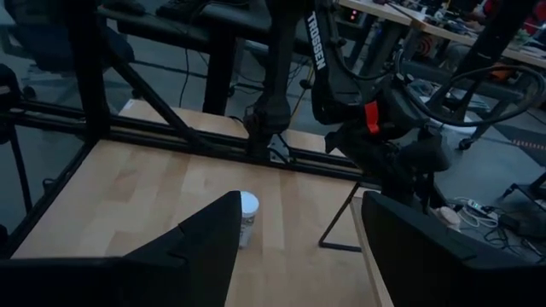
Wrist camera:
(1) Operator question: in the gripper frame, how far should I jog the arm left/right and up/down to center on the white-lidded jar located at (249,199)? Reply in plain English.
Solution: In the gripper's frame, pointing the fingers straight at the white-lidded jar located at (249,199) calls for a shift of 0.053 m left and 0.174 m down.
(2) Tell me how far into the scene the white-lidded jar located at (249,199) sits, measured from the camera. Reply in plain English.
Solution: Along the camera's viewing axis, the white-lidded jar located at (249,199) is 0.457 m out.
